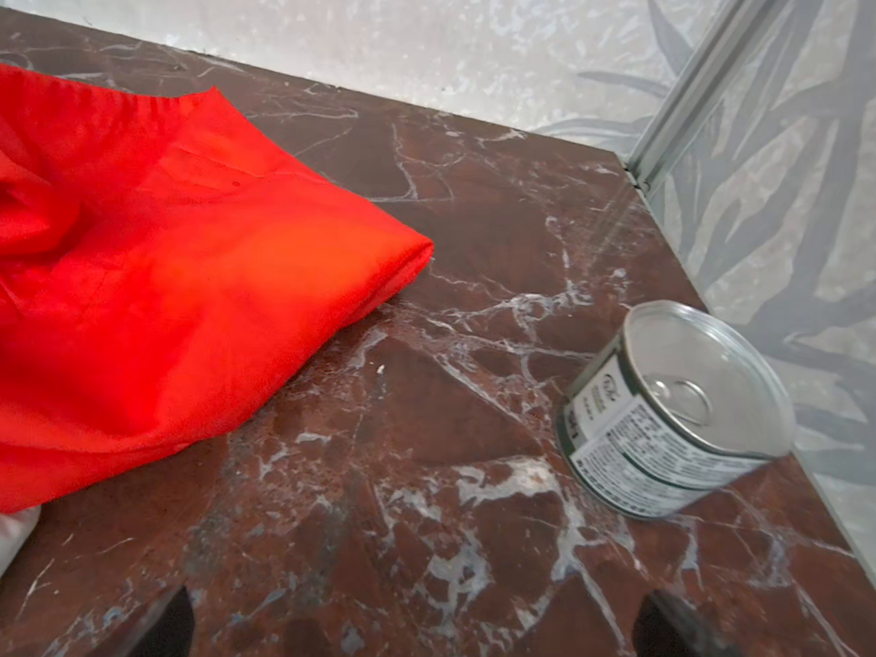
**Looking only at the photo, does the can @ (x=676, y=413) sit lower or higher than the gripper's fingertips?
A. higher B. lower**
A

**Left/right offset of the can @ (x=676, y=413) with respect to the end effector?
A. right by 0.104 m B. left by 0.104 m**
A

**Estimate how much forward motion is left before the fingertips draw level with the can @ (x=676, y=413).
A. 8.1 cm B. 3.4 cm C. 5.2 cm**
A

